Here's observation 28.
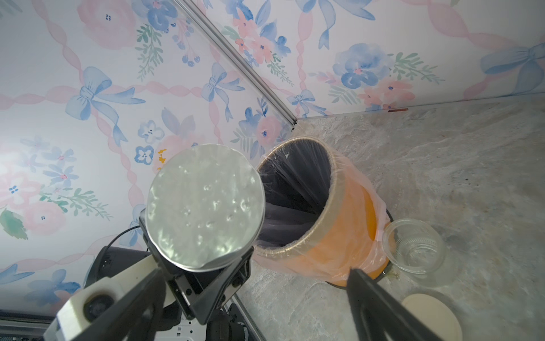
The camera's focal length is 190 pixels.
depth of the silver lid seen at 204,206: 13 cm
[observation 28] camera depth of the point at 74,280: 59 cm
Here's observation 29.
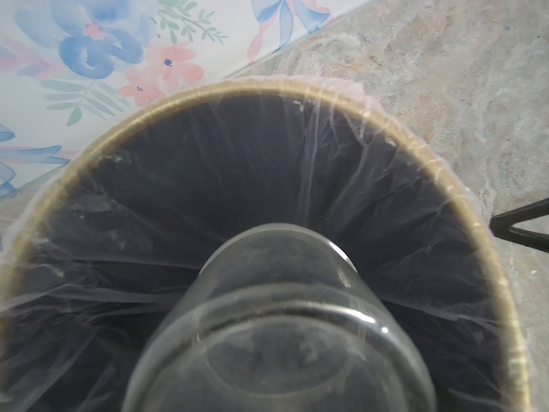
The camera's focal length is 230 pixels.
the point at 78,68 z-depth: 36 cm
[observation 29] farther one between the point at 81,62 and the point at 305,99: the point at 81,62
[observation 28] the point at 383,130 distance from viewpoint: 56 cm
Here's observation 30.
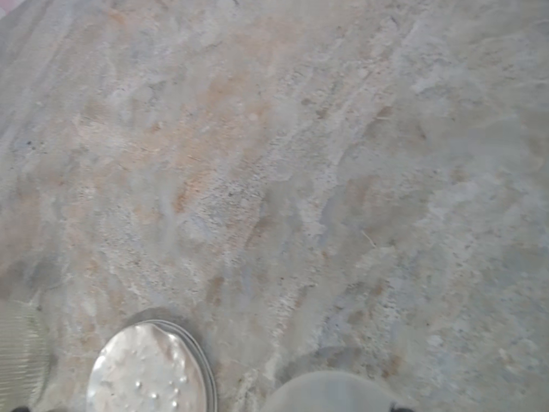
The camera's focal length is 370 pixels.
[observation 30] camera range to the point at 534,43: 21 cm
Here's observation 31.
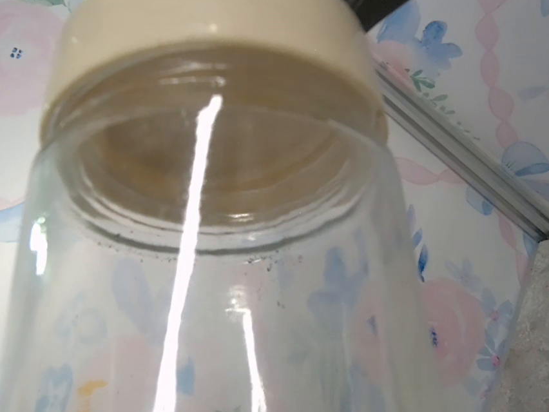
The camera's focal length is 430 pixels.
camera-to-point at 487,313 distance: 64 cm
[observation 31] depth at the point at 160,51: 6 cm
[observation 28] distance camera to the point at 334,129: 71 cm
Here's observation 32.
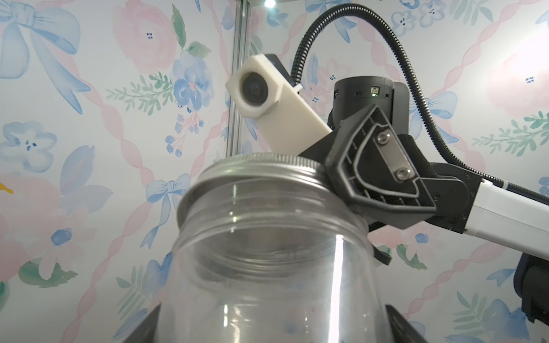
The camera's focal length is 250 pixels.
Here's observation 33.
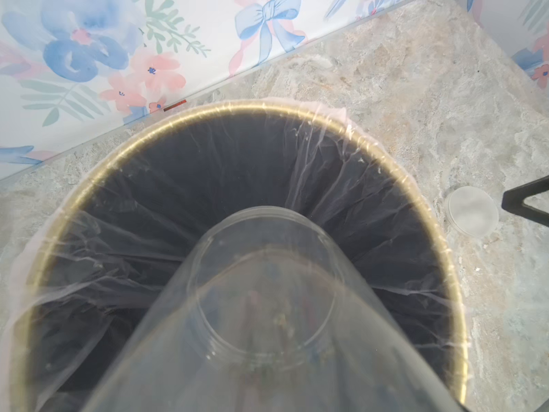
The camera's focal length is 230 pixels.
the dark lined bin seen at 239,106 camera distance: 15 cm
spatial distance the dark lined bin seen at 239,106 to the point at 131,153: 7 cm
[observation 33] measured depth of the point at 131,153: 14 cm
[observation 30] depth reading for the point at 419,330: 18 cm
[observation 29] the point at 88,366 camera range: 13 cm
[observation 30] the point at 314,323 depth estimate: 20 cm
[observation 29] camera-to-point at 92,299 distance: 14 cm
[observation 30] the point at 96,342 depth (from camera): 23 cm
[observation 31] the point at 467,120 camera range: 66 cm
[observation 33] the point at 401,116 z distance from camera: 46 cm
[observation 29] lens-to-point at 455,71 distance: 39 cm
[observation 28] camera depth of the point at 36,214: 51 cm
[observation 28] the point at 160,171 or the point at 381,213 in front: the point at 160,171
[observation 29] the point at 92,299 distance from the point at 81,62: 38 cm
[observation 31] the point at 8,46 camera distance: 50 cm
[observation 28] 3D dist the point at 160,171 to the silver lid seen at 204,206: 4 cm
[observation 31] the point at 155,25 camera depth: 7 cm
